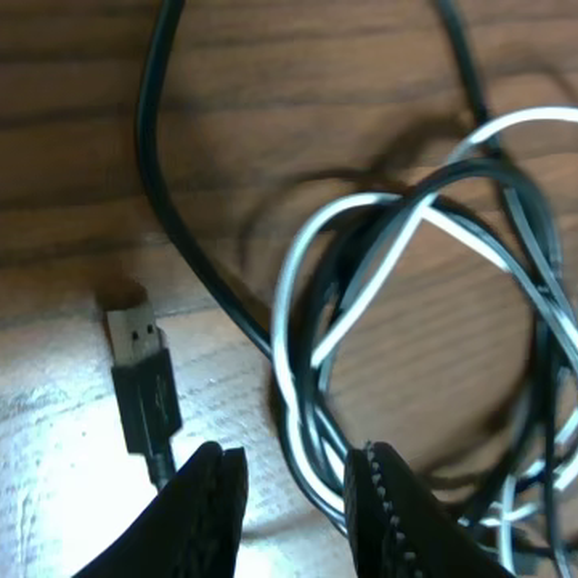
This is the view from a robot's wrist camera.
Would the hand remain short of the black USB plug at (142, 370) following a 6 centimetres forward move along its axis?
No.
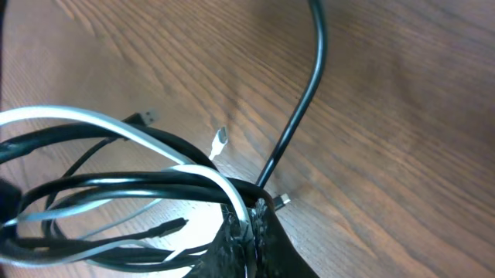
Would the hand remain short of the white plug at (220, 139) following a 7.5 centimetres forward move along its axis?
Yes.
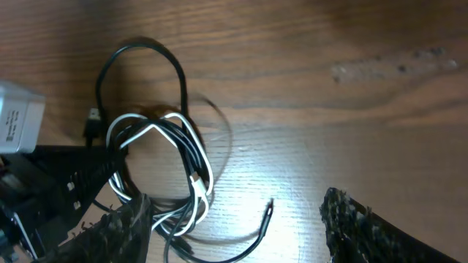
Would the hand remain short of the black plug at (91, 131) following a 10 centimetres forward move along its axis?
Yes.
